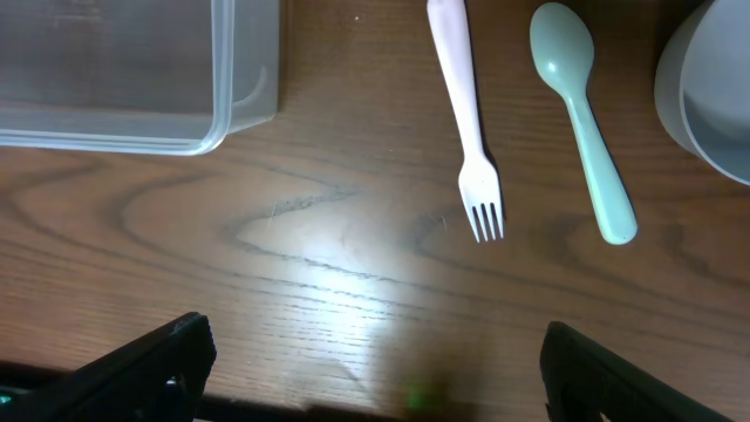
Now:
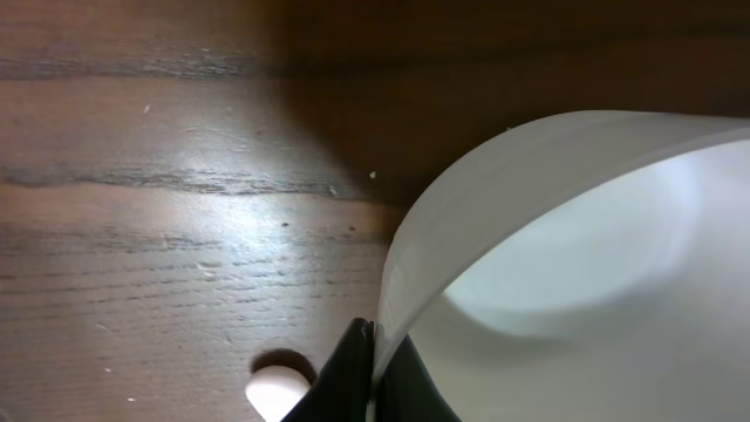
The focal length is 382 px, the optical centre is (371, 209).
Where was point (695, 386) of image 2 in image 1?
out of view
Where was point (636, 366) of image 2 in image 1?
out of view
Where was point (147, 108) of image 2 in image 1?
out of view
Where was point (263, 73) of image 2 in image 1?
out of view
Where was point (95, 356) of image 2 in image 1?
out of view
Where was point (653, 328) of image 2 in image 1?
out of view
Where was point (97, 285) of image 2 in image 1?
out of view
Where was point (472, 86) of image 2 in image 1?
out of view
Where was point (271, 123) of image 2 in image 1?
out of view
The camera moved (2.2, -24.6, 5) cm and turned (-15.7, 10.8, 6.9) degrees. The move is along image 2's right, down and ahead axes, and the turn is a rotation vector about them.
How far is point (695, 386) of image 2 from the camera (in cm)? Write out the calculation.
In image 1: out of view, so can't triangulate
Depth ≈ 11.8 cm
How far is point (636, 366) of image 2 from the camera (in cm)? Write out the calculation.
In image 1: out of view, so can't triangulate
Depth ≈ 12.5 cm
